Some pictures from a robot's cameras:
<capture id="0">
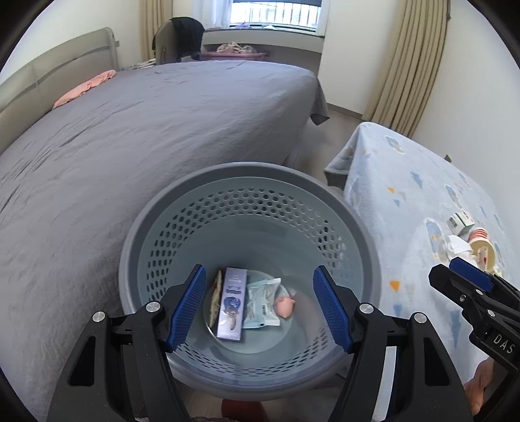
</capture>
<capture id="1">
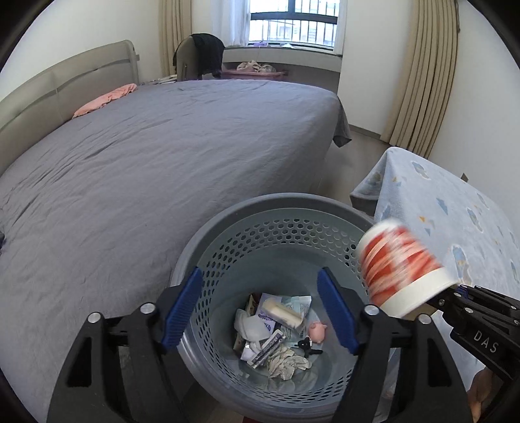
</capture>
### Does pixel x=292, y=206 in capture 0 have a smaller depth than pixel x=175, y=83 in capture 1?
yes

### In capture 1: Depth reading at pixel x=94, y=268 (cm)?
15.7

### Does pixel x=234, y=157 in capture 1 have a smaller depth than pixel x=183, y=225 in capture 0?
no

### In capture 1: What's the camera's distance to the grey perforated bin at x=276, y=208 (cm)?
26.3

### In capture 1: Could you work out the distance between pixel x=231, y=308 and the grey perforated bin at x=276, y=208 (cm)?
19.8

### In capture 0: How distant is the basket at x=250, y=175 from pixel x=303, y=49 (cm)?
209.0

